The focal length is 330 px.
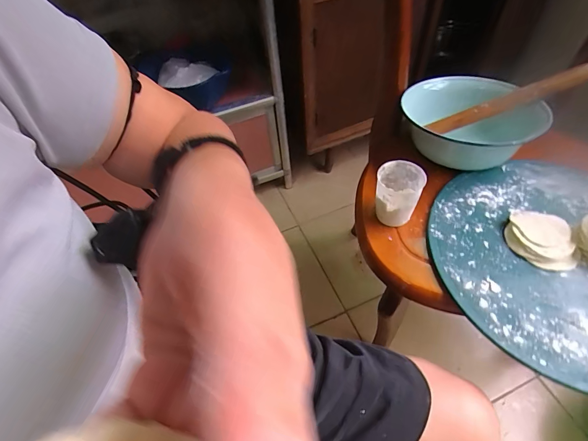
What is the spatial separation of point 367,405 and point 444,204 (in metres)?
0.304

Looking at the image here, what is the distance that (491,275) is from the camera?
1.387 ft

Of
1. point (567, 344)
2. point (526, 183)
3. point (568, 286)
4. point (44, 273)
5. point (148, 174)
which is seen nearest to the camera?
point (44, 273)

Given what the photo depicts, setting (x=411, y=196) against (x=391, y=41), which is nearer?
(x=411, y=196)

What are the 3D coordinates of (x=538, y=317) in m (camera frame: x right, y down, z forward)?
(0.281, 0.111, 0.382)

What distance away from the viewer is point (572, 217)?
47.0 cm

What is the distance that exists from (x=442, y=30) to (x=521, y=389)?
38.99 inches

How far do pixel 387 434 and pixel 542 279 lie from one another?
0.267 m

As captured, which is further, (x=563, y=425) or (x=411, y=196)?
(x=563, y=425)

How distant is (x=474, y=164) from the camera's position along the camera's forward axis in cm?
52.3

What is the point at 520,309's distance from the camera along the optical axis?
15.28 inches

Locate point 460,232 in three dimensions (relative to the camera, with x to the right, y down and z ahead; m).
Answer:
(0.232, 0.017, 0.464)

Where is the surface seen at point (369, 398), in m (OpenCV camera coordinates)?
(0.079, 0.185, 0.348)

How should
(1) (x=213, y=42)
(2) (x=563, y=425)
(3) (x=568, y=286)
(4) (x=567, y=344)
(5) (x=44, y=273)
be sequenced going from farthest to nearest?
(1) (x=213, y=42) → (2) (x=563, y=425) → (3) (x=568, y=286) → (4) (x=567, y=344) → (5) (x=44, y=273)

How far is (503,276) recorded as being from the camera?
0.418 meters

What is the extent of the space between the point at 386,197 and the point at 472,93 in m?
0.322

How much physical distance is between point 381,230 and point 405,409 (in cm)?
23.1

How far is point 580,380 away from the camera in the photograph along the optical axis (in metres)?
0.338

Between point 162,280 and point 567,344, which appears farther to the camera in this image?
point 567,344

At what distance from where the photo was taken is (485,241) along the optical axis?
45.2 cm

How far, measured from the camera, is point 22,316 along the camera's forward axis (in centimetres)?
16.1

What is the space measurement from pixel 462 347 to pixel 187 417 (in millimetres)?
861

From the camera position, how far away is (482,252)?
440mm
